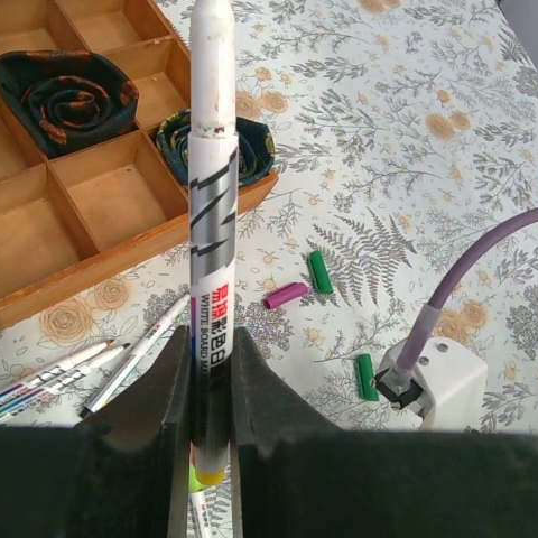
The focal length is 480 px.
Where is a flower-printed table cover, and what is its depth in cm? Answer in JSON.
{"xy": [427, 145], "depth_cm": 57.5}
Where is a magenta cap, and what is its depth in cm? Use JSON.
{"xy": [286, 294], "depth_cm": 43.2}
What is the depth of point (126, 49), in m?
0.44
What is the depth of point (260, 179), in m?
0.42
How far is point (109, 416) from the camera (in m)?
0.08
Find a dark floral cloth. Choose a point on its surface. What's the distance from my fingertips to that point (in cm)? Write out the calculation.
Where the fingertips would meet: pixel (212, 336), depth ≈ 14.9 cm
Dark floral cloth: pixel (68, 92), depth ≈ 39.2 cm
Ahead = object depth - fingertip depth = 39.2 - 14.9 = 24.3 cm
Right of the fingertips ≈ -12.1 cm
Down from the fingertips ≈ -16.7 cm
Straight-line distance = √(ahead² + right² + down²) = √(24.3² + (-12.1)² + (-16.7)²) = 31.9 cm
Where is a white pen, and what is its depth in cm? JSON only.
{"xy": [147, 342], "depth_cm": 38.5}
